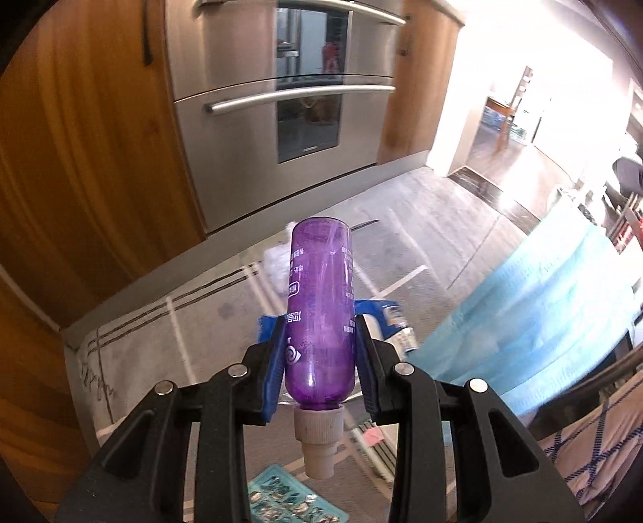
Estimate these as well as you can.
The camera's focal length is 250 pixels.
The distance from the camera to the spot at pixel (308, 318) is 10.2 cm.
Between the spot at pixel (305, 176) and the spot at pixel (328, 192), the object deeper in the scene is the spot at pixel (328, 192).
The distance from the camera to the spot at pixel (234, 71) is 31.3 cm.
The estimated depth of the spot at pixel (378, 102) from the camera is 58.1 cm.
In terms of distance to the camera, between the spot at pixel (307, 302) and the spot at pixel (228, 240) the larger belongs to the spot at pixel (228, 240).
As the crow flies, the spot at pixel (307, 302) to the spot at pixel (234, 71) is 42.9 cm.
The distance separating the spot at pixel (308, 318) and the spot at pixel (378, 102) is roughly 70.2 cm.
